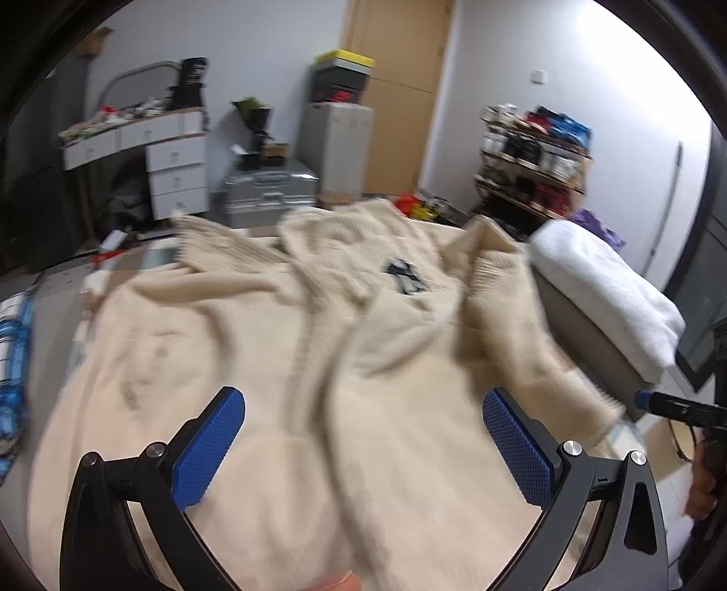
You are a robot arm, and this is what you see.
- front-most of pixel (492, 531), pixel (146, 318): pixel (492, 531)
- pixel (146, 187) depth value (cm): 104.1
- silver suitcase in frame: Yes.
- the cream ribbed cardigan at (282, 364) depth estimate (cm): 19.1
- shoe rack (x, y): (532, 168)
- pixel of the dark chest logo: (405, 277)
